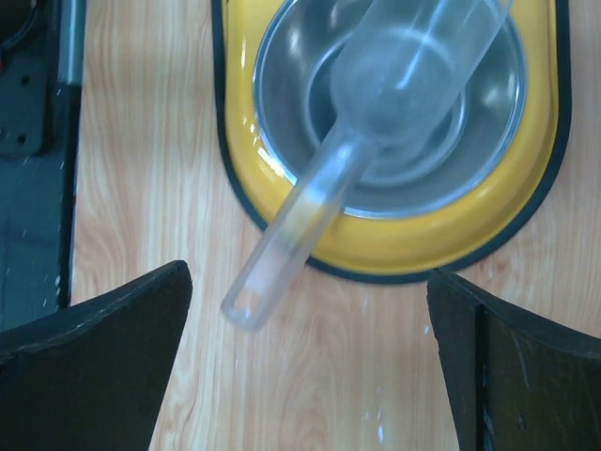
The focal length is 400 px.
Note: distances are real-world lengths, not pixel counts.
The distance separating the spot at pixel 200,307 and the spot at pixel 251,413 is roughly 7.5 centimeters.
Out of the spot at pixel 251,413 and the spot at pixel 364,118, closest to the camera is the spot at pixel 364,118.
Given the spot at pixel 200,307 and the spot at pixel 492,224, the farther one from the lens is the spot at pixel 200,307.
Given the spot at pixel 238,303 and the spot at pixel 133,275, the farther one from the lens is the spot at pixel 133,275.
Relative to the camera, the spot at pixel 384,391 sits at a depth of 24.5 centimeters.
In the real scene, the spot at pixel 133,275 and the spot at pixel 364,118 are separated by 18.5 centimeters, point to point.
